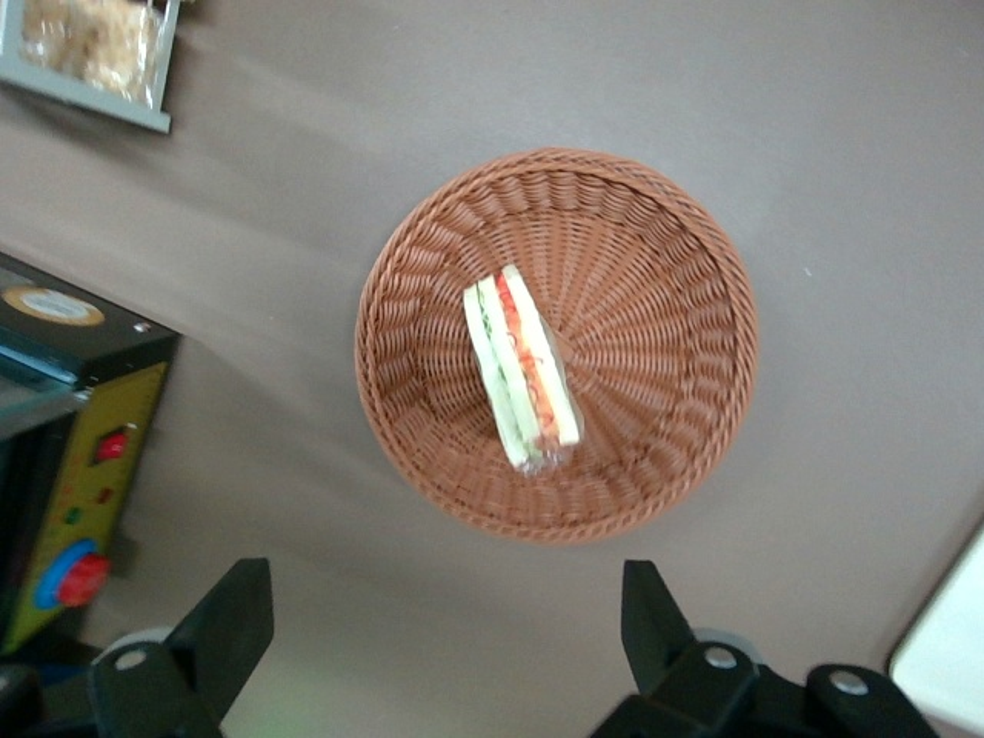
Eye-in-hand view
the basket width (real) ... 29.1 cm
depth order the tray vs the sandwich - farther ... The tray
